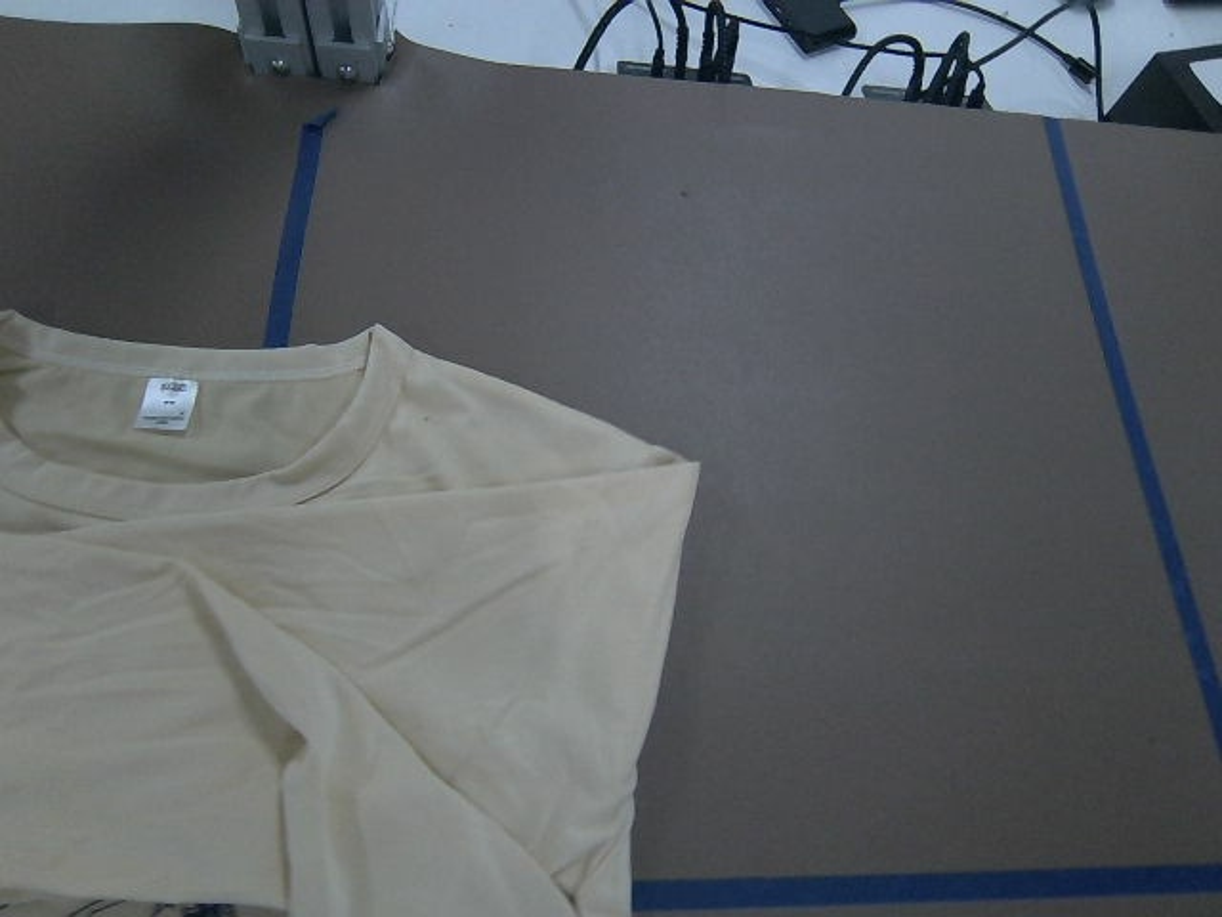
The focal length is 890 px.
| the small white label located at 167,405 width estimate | 2.0 cm |
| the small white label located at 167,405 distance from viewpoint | 36.8 cm |
